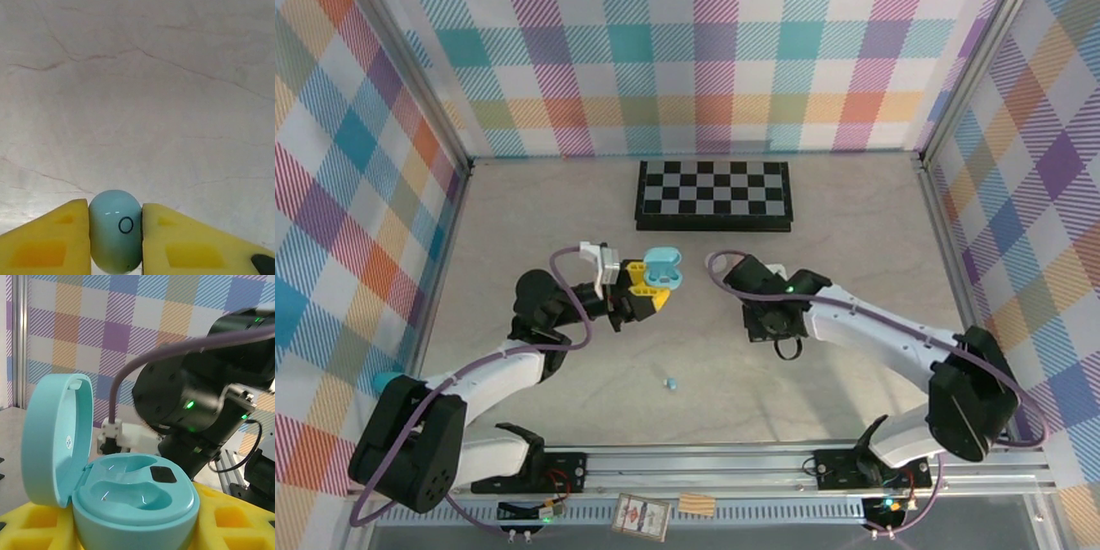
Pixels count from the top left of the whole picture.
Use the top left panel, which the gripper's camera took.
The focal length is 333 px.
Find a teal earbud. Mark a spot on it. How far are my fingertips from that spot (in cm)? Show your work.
Where the fingertips would meet: at (116, 221), depth ≈ 9.3 cm
Teal earbud: at (115, 226), depth ≈ 8.1 cm
Ahead = object depth − fingertip depth = 8.1 − 9.3 = -1.2 cm
Right of the fingertips ≈ 0.0 cm
Down from the fingertips ≈ -0.3 cm
Straight-line distance = √(ahead² + right² + down²) = √((-1.2)² + 0.0² + (-0.3)²) = 1.2 cm
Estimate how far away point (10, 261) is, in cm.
6.5
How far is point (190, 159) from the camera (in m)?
0.185
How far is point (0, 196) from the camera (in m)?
0.181
